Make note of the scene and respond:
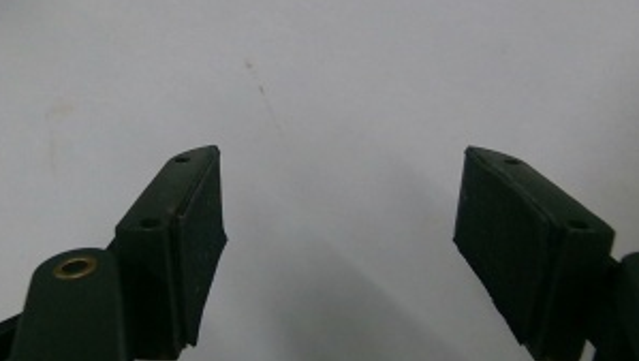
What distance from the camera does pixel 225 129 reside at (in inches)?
6.34

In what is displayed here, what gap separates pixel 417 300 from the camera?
13.3cm

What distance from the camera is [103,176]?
150mm

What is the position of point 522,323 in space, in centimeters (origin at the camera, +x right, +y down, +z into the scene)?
(3.4, 2.4, 8.1)

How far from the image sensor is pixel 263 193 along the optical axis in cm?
14.9

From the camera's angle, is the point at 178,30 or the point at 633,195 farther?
the point at 178,30

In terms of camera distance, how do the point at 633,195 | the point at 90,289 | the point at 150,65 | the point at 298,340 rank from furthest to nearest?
the point at 150,65, the point at 633,195, the point at 298,340, the point at 90,289

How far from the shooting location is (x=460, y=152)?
15.9 cm

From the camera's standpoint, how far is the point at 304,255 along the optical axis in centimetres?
13.8

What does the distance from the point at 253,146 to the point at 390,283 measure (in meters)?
0.06

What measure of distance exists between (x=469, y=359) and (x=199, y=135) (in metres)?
0.11

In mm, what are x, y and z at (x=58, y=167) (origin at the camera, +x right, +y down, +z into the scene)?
(-87, -4, 151)

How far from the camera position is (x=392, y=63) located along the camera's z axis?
0.18m

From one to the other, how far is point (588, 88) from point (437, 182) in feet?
0.25

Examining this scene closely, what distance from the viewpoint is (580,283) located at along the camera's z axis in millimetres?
74

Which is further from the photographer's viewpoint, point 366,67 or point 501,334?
point 366,67

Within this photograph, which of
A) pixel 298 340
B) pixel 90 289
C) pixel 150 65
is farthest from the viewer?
pixel 150 65

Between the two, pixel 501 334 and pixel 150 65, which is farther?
pixel 150 65

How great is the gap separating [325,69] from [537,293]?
0.12 m

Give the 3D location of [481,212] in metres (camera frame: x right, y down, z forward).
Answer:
(0.032, 0.006, 0.095)

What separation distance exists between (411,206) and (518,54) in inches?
3.30

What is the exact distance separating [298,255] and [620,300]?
0.283ft

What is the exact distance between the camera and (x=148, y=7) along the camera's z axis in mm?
193
